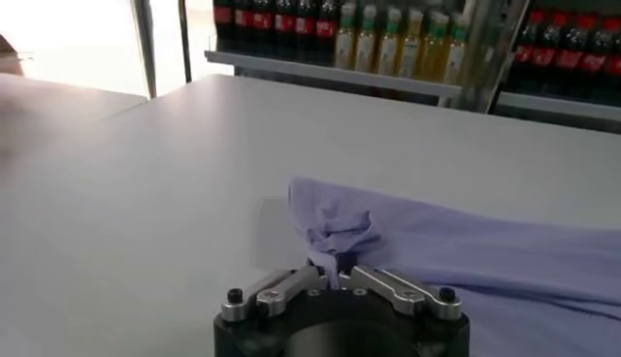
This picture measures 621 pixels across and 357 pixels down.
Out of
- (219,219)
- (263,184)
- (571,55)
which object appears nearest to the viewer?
(219,219)

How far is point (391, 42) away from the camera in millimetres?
1038

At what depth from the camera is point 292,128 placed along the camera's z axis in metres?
0.440

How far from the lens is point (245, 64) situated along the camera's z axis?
1.132 m

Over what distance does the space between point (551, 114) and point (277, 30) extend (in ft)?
3.460

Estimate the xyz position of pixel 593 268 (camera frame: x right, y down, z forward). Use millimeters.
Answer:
(224, 67, 251)

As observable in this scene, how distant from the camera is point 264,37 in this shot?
43.44 inches

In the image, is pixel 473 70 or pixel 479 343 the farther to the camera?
pixel 473 70

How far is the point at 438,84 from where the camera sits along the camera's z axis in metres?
1.052

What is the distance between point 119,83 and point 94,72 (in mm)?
162

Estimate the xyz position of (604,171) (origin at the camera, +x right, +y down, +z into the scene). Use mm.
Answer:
(391, -17, 422)

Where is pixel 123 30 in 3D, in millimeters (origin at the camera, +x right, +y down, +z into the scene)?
(-1067, -875, 1812)

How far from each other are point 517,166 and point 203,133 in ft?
1.323

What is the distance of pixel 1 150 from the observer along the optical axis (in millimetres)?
314

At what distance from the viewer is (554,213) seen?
0.322 meters

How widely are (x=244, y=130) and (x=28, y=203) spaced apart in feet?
0.760

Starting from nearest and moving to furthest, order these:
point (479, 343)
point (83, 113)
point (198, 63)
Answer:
point (479, 343)
point (83, 113)
point (198, 63)

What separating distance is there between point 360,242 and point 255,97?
1.174ft

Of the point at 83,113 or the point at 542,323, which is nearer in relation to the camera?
the point at 542,323

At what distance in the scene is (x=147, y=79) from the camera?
75.10 inches

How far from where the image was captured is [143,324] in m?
0.177

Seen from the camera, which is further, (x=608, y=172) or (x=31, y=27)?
(x=31, y=27)

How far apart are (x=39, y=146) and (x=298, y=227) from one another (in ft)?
0.952
